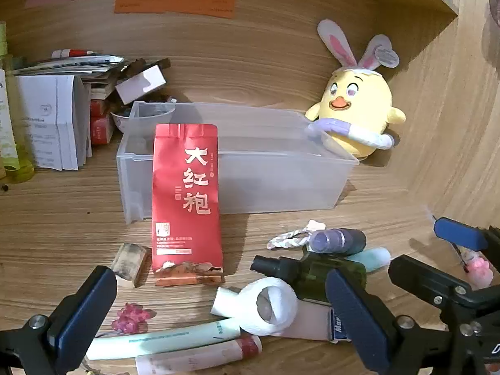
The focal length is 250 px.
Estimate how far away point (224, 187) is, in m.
0.247
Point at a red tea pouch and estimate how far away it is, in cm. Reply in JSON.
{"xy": [188, 256], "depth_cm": 18.6}
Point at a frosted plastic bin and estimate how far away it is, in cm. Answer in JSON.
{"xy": [273, 167], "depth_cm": 24.2}
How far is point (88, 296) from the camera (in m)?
0.079
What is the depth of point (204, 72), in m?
0.419
